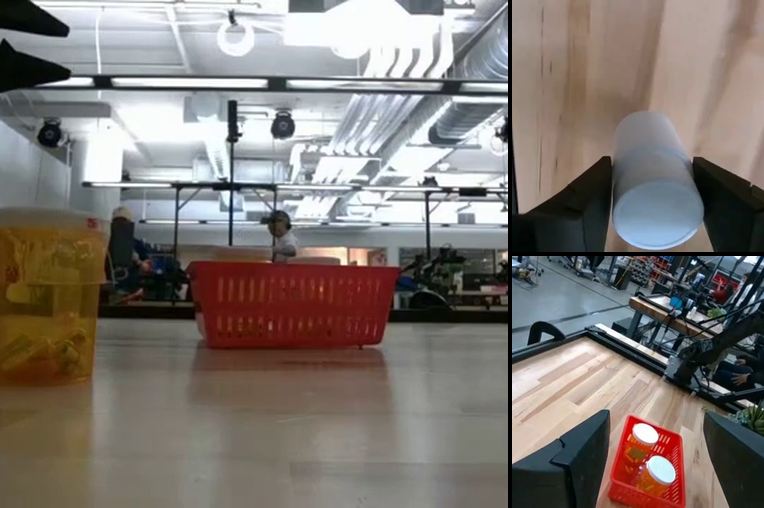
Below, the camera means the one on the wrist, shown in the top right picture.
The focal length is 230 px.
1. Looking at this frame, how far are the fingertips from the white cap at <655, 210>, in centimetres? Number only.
3.3
